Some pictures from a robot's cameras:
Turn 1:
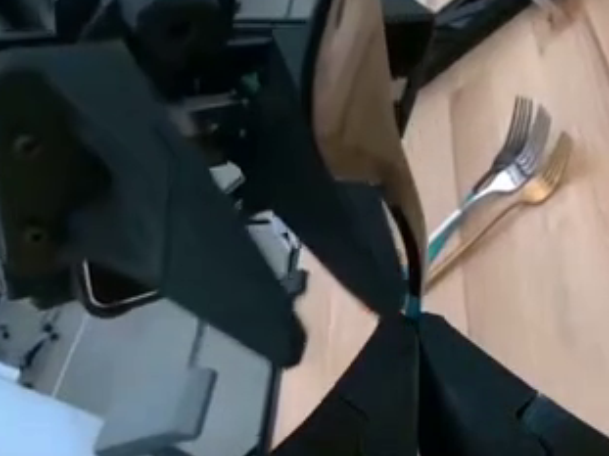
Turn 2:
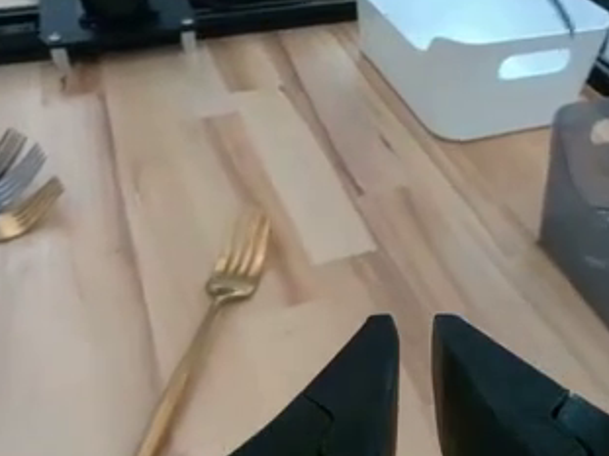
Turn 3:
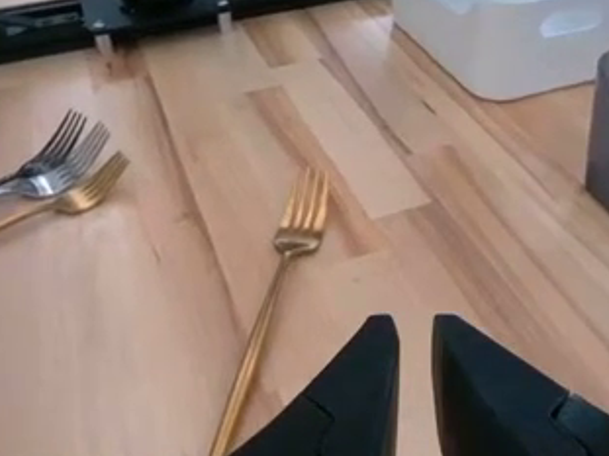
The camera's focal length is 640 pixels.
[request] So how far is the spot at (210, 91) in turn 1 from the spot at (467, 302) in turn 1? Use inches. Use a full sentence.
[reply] The straight-line distance between the spot at (210, 91) in turn 1 and the spot at (467, 302) in turn 1 is 11.2 inches.
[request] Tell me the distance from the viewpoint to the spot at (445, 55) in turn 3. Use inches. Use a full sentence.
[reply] The photo places the spot at (445, 55) in turn 3 at a depth of 19.5 inches.
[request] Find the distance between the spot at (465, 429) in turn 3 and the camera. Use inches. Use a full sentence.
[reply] Relative to the camera, the spot at (465, 429) in turn 3 sits at a depth of 3.4 inches.
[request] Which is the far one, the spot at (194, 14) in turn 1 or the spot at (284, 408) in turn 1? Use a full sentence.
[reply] Between the spot at (194, 14) in turn 1 and the spot at (284, 408) in turn 1, the more distant from the lens is the spot at (284, 408) in turn 1.
